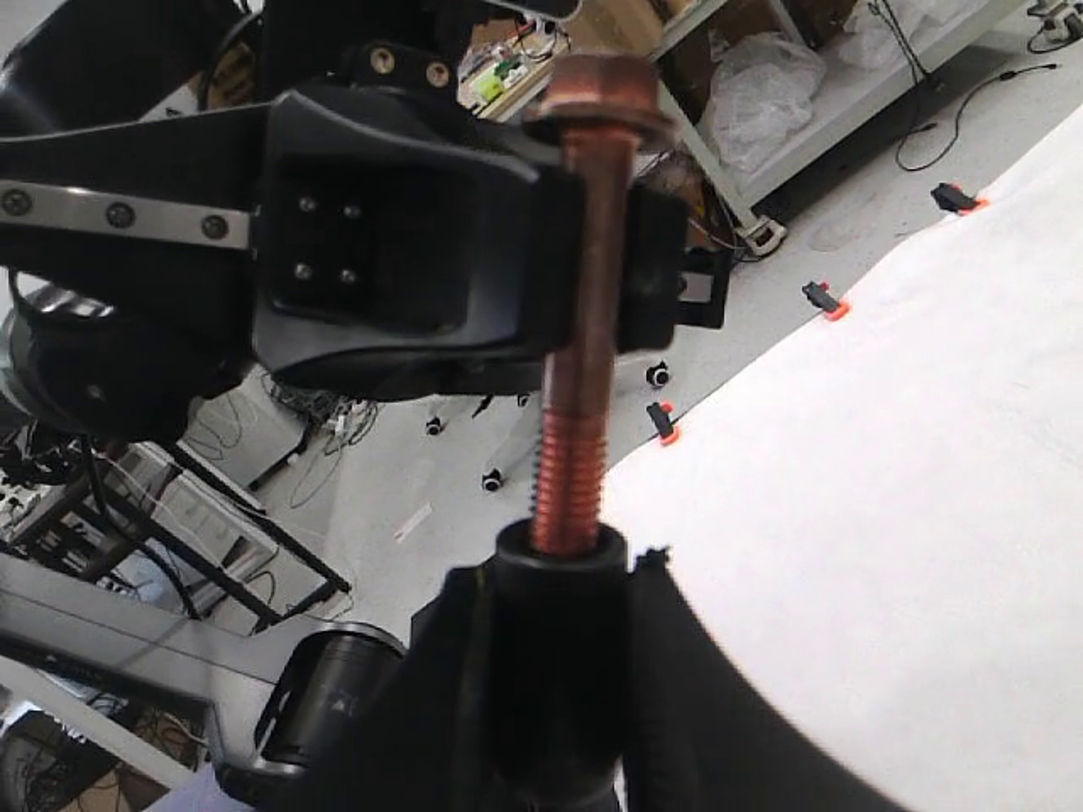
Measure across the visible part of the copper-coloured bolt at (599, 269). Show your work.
True size ≈ 6.0 cm
Endpoints: (595, 544), (603, 55)
Apparent size = sqrt((603 - 595)^2 + (544 - 55)^2) = 489 px
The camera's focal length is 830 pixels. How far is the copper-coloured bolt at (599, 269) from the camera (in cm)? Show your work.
Distance from the camera = focal length * true size / apparent size = 830 * 6.0 / 489 = 10.2 cm
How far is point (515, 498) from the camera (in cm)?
241.9
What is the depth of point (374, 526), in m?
2.952
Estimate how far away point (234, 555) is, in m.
3.174
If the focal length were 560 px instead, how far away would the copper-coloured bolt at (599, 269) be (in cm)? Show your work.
Distance from the camera = focal length * true size / apparent size = 560 * 6.0 / 489 = 6.9 cm
